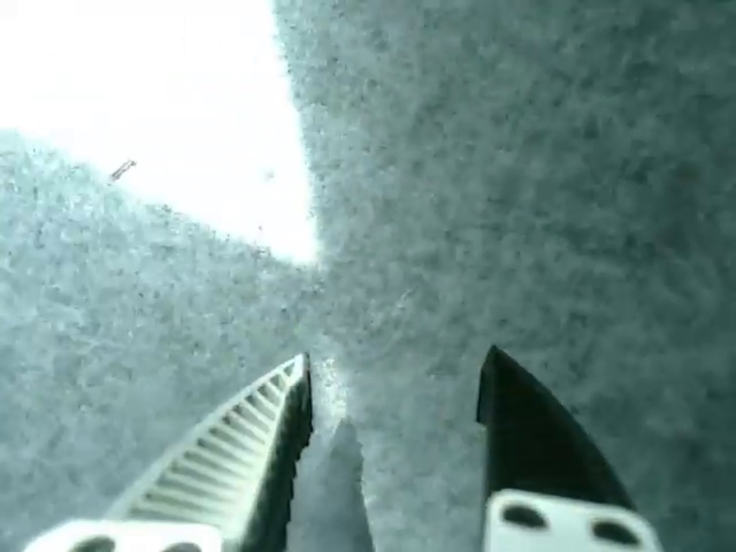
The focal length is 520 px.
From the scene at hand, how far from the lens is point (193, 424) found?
0.467ft

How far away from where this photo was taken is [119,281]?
146 mm

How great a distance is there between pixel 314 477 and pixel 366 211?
0.235 feet

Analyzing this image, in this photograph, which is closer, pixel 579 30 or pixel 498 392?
pixel 498 392

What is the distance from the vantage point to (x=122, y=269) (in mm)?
146

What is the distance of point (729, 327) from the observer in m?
0.13

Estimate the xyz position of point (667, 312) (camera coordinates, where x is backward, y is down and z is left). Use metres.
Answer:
(-0.128, 0.011, -0.076)

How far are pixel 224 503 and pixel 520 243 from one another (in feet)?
0.30

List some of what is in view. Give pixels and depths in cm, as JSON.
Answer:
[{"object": "bench", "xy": [518, 173], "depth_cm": 13.2}]

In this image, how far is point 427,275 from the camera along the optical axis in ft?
0.44

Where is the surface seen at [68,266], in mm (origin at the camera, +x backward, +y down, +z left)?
(-148, -1, 82)

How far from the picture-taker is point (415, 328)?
13.4 cm

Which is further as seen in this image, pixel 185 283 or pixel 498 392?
pixel 185 283

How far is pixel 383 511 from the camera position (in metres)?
0.14

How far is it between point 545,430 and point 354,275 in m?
0.06

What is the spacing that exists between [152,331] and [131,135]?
0.183 feet

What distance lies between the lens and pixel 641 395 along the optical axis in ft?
0.42
